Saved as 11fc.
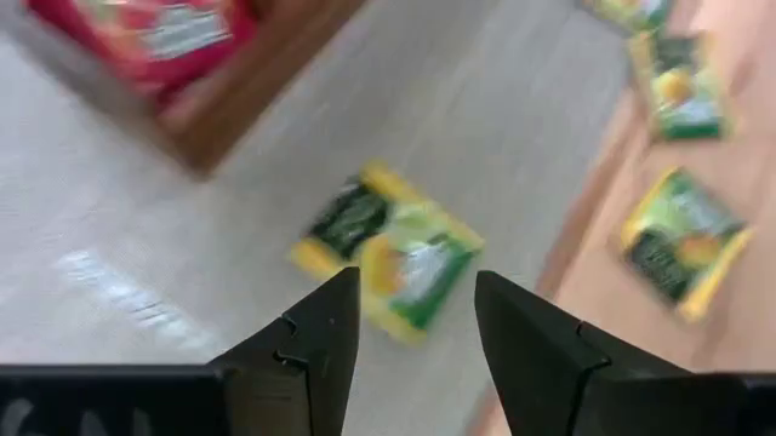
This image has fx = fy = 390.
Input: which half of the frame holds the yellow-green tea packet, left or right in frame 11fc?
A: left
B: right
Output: B
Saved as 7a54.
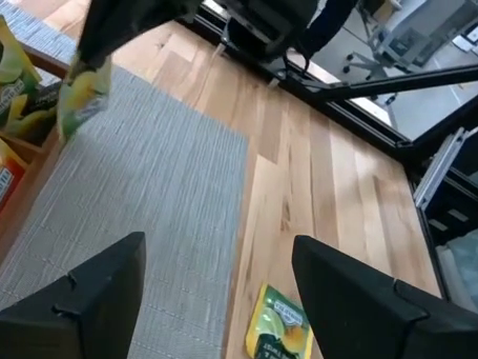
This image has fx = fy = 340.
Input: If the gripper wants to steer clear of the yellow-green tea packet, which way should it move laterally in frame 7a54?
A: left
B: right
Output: B
